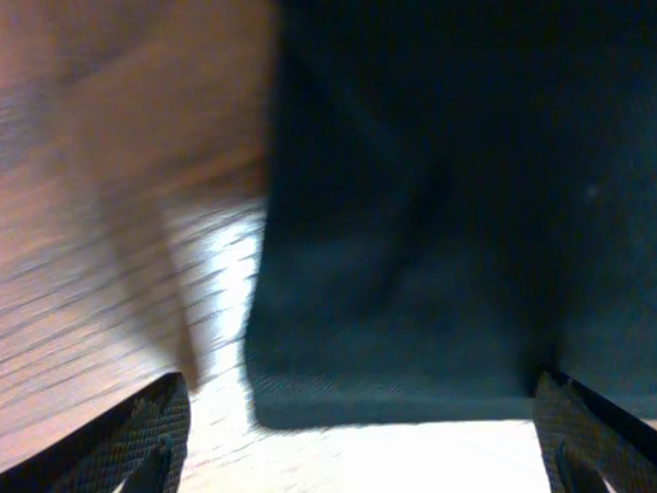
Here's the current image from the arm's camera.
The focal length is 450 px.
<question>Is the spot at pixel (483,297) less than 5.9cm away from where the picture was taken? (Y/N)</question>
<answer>N</answer>
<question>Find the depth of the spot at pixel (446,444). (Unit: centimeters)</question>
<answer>11.1cm</answer>
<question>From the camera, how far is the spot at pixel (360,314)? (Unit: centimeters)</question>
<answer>8.9cm</answer>
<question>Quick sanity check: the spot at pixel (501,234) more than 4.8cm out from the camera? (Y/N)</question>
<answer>Y</answer>
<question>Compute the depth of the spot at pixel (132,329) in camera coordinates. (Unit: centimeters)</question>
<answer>9.5cm</answer>
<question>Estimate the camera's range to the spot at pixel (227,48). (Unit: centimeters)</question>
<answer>6.9cm</answer>
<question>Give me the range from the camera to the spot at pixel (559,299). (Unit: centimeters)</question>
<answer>8.6cm</answer>
